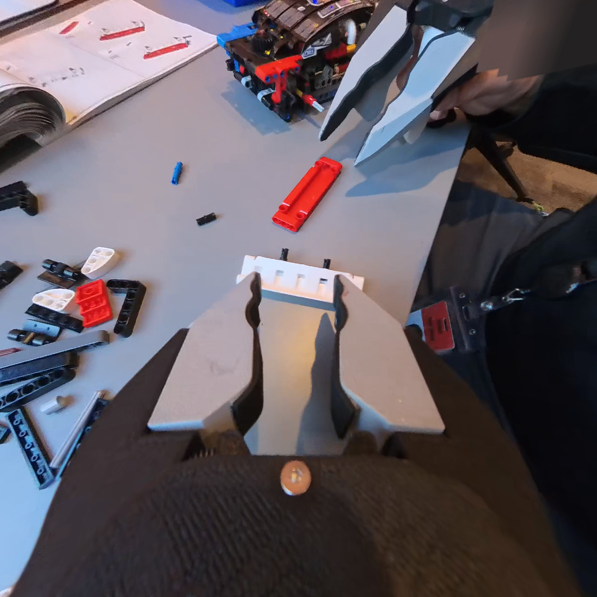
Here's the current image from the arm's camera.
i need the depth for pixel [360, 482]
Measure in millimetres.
49 mm.
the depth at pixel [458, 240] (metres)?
0.282 m.
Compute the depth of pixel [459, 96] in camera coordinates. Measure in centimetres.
21.3 cm.
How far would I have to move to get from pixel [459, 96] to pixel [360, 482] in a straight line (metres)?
0.289 m.
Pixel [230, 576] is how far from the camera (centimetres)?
3.8 cm.
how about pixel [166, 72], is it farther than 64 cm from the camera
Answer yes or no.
No.
